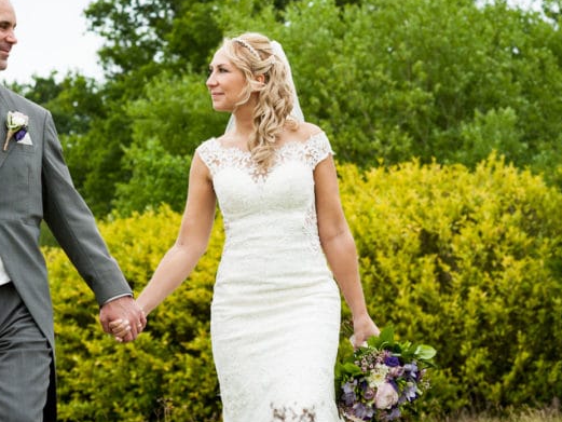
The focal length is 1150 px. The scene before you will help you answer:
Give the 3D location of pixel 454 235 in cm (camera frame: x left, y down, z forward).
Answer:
(-147, 21, 982)

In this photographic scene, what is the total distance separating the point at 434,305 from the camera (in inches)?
377

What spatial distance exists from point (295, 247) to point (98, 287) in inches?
39.4

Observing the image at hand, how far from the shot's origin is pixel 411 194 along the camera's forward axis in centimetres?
994

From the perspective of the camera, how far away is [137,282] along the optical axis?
10071 millimetres

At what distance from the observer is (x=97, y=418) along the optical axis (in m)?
9.97

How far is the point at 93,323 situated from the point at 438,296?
2.98m

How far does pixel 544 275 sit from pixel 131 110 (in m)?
16.6

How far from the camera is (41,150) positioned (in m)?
4.86

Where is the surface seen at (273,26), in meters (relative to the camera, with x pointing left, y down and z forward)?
(0.15, -3.73, 23.27)

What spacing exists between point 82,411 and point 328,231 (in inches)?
198

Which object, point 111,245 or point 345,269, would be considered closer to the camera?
point 345,269

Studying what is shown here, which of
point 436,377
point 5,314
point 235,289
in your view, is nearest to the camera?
point 5,314

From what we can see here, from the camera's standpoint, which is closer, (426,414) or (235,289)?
(235,289)

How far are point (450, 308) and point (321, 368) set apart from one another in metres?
4.57

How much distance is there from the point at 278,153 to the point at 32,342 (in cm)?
167

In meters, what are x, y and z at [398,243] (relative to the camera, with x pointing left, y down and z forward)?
(-0.99, 0.27, 9.76)

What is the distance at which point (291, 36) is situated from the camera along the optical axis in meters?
22.3

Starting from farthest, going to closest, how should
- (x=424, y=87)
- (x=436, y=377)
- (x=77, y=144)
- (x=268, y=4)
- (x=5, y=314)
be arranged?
(x=77, y=144), (x=268, y=4), (x=424, y=87), (x=436, y=377), (x=5, y=314)

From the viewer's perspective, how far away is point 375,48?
21.9 metres

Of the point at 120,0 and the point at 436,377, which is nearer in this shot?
the point at 436,377

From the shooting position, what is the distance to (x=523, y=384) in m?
9.57

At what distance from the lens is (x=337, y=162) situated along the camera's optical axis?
19.5 meters
